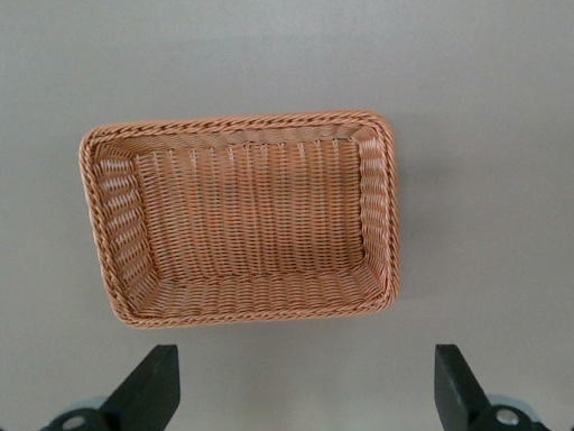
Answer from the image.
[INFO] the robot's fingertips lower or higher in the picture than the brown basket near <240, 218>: lower
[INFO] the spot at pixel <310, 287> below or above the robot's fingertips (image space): above
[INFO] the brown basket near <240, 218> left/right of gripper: left
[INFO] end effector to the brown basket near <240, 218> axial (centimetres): 38.7
